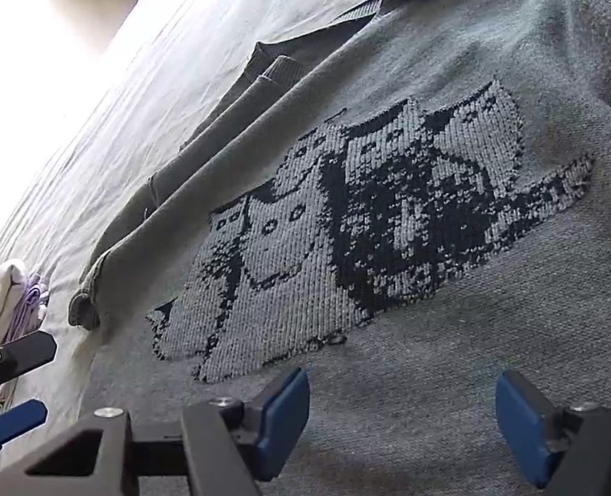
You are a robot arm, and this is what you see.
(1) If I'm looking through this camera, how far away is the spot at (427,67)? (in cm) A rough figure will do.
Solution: 30 centimeters
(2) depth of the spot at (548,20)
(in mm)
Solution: 238 millimeters
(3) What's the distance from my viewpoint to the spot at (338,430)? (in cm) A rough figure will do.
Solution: 20 centimeters
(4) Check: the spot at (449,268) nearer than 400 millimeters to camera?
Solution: yes
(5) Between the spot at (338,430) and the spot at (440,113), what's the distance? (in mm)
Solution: 167 millimeters
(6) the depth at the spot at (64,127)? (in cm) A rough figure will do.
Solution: 130 centimeters
